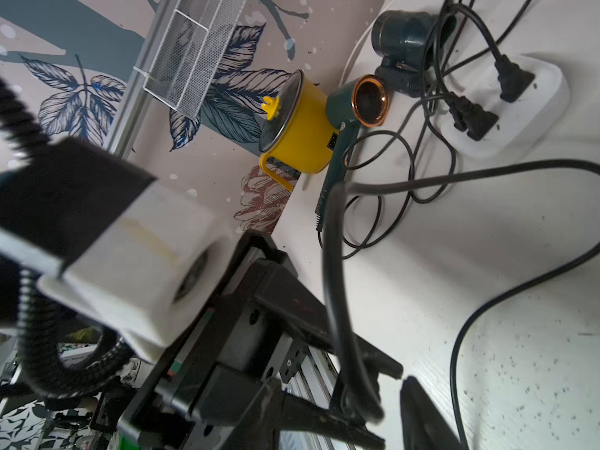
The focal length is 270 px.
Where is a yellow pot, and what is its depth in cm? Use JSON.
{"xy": [298, 135], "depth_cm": 51.2}
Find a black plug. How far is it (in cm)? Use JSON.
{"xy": [516, 78], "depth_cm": 24.4}
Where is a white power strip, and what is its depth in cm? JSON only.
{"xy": [527, 117], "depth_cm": 24.3}
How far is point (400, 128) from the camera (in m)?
0.42
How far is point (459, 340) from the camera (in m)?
0.25
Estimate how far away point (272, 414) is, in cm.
8.3
